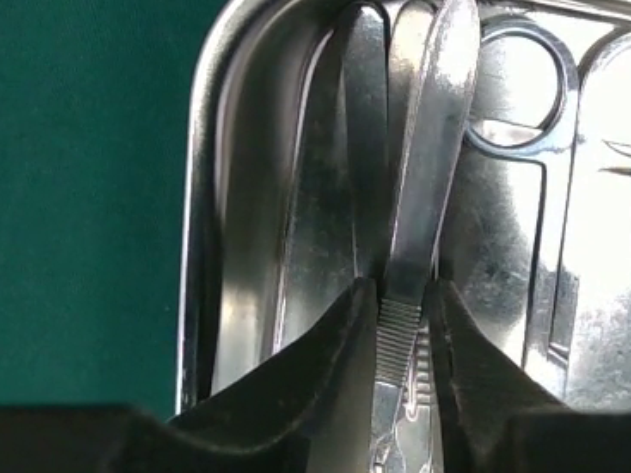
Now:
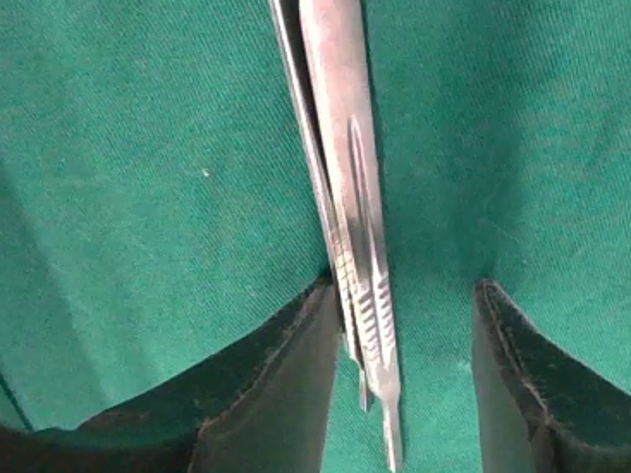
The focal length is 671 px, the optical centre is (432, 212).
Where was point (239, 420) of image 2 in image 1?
on the gripper
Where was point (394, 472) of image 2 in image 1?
out of view
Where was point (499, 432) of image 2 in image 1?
on the gripper
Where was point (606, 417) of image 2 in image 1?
on the gripper
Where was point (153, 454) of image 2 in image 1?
on the gripper
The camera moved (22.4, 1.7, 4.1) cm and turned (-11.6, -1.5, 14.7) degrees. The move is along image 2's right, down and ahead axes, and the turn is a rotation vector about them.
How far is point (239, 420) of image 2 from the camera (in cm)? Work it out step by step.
In image 1: it moves with the camera, so can't triangulate
Depth by eye ≈ 7.6 cm
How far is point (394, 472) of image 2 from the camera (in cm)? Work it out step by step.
In image 1: out of view, so can't triangulate
Depth by eye ≈ 18.4 cm
